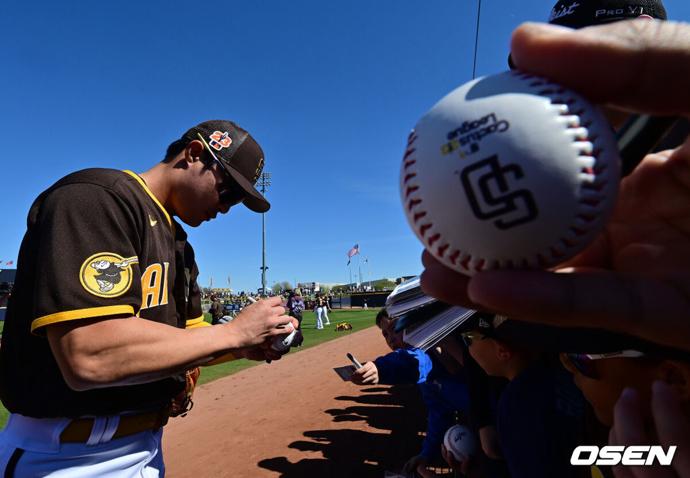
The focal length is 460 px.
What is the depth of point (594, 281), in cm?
41.5
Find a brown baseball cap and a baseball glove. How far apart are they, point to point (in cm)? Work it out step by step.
Brown baseball cap: pixel (234, 156), depth ≈ 107.9 cm
Baseball glove: pixel (185, 394), depth ≈ 106.1 cm
Offset in the image plane ≈ 56.8 cm
Depth offset = 107.9 - 106.1 = 1.8 cm
Straight-line distance = √(offset in the image plane² + depth offset²) = √(56.8² + 1.8²) = 56.8 cm
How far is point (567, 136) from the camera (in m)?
0.503
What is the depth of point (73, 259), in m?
0.697
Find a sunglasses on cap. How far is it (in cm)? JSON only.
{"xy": [590, 359], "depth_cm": 68.9}
